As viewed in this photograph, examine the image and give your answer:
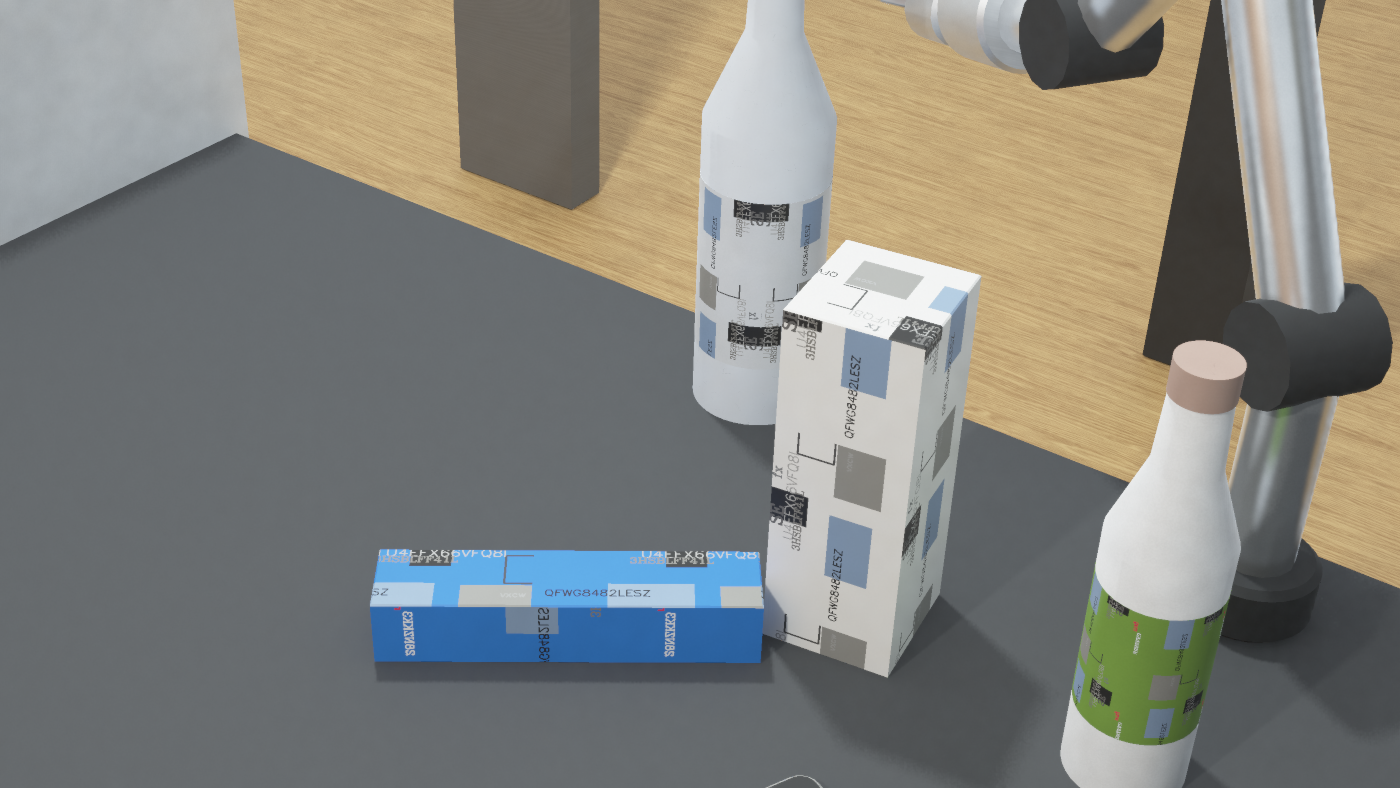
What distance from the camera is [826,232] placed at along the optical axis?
1098 mm

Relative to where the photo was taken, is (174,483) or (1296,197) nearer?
(1296,197)

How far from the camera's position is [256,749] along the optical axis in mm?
907

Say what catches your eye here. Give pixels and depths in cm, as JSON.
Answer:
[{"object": "box", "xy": [866, 452], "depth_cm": 89.5}]

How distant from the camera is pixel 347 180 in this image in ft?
4.541

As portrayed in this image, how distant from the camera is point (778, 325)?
1105 mm

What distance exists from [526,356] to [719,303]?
15.4cm

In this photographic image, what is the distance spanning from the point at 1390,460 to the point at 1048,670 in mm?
1469

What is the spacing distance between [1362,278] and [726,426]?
176.5 centimetres

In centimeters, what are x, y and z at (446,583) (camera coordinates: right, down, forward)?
(-12.7, 9.5, 95.4)

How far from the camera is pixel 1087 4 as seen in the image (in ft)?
3.295

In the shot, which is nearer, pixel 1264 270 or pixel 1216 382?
pixel 1216 382

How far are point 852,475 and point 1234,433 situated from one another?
153.1cm

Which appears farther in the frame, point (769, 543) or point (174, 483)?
point (174, 483)

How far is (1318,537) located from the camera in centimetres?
215.7

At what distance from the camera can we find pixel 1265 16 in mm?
891

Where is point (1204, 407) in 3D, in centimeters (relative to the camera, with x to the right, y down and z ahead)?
(20.8, 0.6, 78.5)

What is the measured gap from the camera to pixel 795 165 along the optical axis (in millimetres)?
1048
